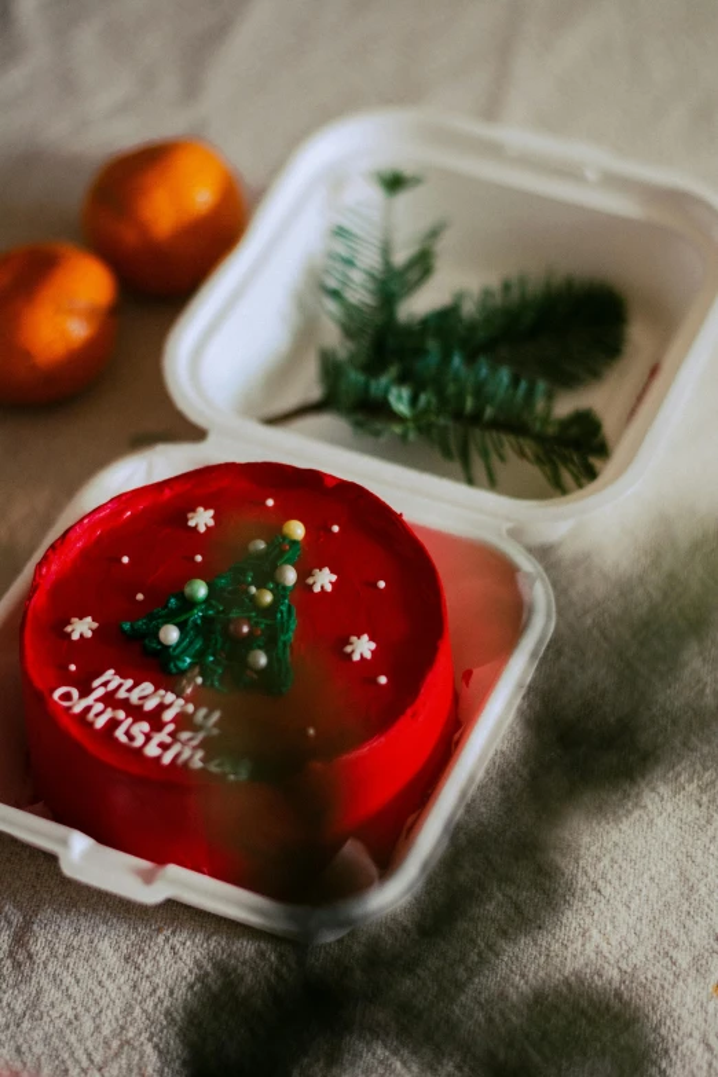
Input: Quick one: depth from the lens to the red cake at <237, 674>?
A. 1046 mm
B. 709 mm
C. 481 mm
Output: C
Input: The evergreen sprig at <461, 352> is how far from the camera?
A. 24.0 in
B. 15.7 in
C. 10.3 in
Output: A
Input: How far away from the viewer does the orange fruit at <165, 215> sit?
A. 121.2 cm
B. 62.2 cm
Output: B
